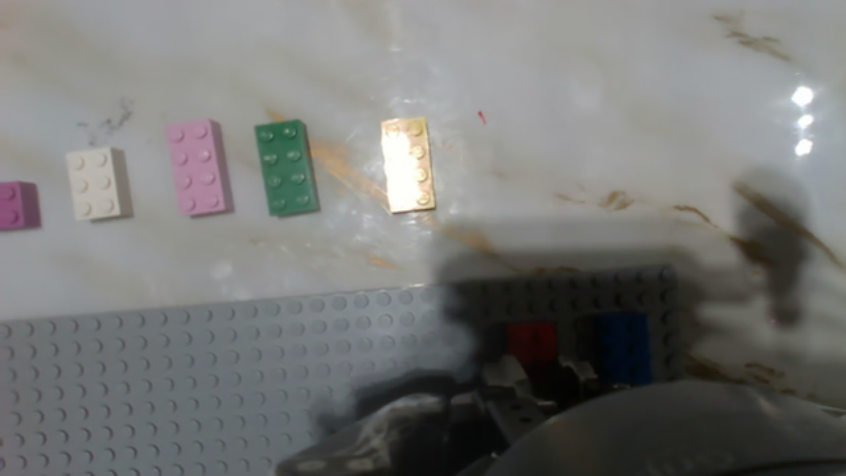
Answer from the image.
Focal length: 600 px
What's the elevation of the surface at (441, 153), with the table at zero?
0.0 cm

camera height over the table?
22.0 cm

